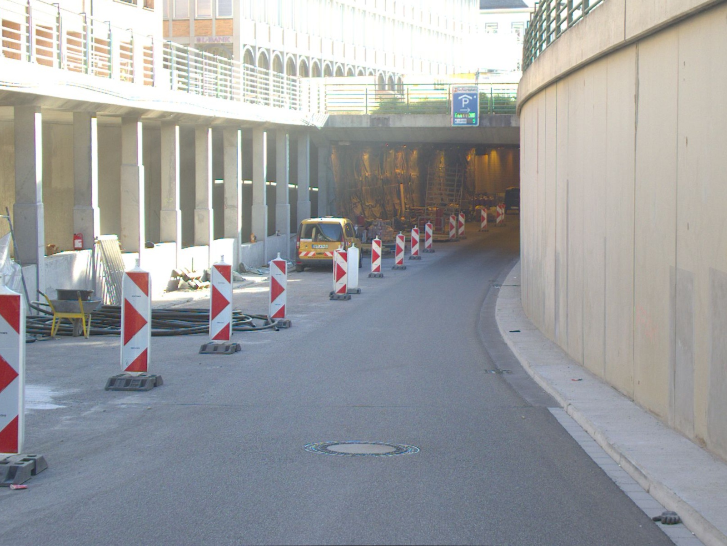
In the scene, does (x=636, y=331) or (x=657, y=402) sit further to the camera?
(x=636, y=331)

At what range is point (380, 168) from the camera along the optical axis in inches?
2881

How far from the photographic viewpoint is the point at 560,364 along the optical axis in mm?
18598

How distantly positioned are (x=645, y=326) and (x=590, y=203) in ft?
15.8

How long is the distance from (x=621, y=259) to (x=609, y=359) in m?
1.44

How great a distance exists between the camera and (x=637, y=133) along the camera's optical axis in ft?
47.0

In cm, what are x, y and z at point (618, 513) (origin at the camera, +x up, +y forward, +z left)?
(-135, 886, -145)

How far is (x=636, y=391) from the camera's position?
568 inches

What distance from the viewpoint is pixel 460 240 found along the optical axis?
69728 mm

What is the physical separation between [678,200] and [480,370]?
6.98 m

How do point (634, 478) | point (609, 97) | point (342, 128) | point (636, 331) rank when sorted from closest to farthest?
point (634, 478)
point (636, 331)
point (609, 97)
point (342, 128)

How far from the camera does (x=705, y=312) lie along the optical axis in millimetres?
11207

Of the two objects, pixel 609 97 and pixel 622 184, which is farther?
pixel 609 97

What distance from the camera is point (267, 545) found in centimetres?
788

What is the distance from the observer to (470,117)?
201 feet

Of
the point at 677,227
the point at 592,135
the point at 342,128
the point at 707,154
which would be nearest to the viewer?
the point at 707,154

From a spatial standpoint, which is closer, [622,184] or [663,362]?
[663,362]

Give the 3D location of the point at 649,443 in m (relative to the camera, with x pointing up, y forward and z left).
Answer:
(-1.23, 11.33, -2.08)

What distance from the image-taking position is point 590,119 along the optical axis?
18383 mm

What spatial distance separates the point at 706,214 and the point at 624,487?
231 cm

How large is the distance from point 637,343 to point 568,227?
7.80m

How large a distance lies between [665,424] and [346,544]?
16.9 ft

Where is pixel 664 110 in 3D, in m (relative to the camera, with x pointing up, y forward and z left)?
(1.35, 12.96, -2.50)
